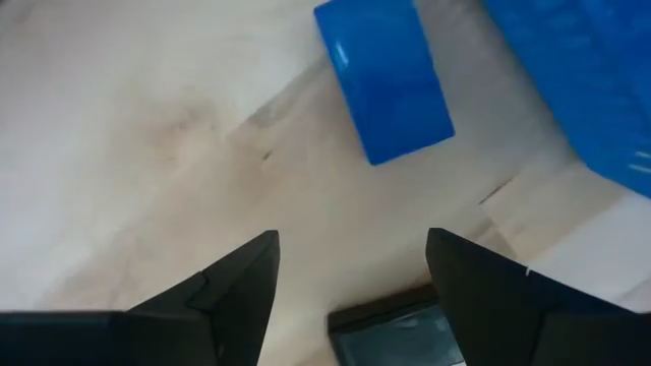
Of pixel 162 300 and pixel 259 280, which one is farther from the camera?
pixel 259 280

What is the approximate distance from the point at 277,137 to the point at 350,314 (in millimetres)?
83

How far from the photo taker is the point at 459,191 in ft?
0.466

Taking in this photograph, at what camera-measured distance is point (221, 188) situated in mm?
137

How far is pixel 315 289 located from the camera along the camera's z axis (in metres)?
0.148

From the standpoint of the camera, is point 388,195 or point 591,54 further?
point 388,195

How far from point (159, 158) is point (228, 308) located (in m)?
0.092

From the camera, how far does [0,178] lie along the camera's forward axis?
13.2 centimetres

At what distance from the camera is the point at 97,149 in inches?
5.15

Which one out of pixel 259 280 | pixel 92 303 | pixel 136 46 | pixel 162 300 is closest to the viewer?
pixel 162 300

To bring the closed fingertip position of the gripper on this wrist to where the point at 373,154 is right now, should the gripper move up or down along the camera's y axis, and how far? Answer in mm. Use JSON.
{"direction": "up", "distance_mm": 31}

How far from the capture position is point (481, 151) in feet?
0.456

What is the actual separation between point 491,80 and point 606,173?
2.21 inches

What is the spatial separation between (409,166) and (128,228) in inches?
4.78

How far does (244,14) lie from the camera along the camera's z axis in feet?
0.404

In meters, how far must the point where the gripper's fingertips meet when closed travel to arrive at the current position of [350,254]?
0.038

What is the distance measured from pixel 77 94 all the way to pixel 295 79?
84 mm

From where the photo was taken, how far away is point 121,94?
127 mm

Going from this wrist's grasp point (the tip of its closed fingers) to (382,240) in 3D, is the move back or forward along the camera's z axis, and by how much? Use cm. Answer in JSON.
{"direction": "forward", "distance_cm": 3.5}

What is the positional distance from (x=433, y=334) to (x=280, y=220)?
0.260ft

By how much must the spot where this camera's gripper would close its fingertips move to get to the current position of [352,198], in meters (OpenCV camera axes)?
(0.000, -0.014, 0.031)

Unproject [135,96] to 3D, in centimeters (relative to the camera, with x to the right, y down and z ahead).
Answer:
(-7.5, -3.5, 12.7)

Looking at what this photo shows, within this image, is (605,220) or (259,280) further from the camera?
(605,220)

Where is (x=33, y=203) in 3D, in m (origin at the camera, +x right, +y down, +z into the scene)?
(-0.121, 0.007, 0.134)

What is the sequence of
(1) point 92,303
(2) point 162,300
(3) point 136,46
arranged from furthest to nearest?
(1) point 92,303 → (3) point 136,46 → (2) point 162,300

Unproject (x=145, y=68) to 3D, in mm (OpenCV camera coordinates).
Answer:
(-70, -45, 125)

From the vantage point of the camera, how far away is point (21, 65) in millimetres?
123
